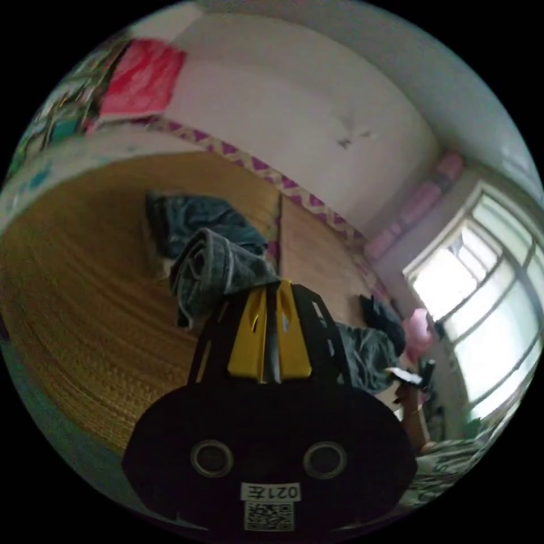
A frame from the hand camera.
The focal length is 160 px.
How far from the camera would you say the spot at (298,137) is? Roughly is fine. 1348 millimeters
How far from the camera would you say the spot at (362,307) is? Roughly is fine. 950 millimeters
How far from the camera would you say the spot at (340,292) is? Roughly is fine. 902 millimeters
